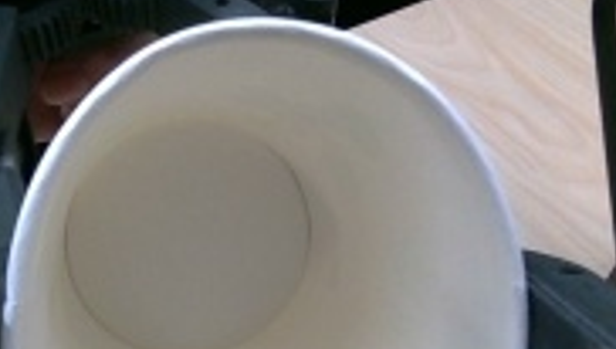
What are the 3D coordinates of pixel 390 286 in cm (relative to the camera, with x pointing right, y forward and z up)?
(1.2, 11.6, -1.7)

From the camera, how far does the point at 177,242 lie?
146mm

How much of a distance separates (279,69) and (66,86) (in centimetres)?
13.1

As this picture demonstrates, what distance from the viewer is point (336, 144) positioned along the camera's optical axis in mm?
113

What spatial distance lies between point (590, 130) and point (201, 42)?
0.315 metres

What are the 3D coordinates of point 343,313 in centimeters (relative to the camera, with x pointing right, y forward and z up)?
(0.6, 13.2, -2.5)

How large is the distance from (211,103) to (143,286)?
0.050m

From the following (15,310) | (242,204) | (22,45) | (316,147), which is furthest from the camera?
(22,45)

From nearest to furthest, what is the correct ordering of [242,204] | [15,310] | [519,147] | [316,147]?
[15,310] < [316,147] < [242,204] < [519,147]

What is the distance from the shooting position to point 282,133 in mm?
127

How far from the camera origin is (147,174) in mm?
139

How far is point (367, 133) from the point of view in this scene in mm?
100

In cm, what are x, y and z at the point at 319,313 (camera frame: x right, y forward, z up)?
(0.2, 14.1, -2.7)

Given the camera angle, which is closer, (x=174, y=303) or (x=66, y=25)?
(x=174, y=303)

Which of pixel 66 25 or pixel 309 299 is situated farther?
pixel 66 25

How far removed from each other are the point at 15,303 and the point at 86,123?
0.068 feet

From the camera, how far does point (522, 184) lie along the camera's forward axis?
0.343m

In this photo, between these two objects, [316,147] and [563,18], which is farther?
[563,18]

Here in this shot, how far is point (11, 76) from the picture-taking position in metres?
0.164

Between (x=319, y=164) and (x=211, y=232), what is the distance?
32 mm

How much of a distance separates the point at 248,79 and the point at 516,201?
256 mm

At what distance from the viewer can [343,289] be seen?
0.134 m

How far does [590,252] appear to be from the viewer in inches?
11.75
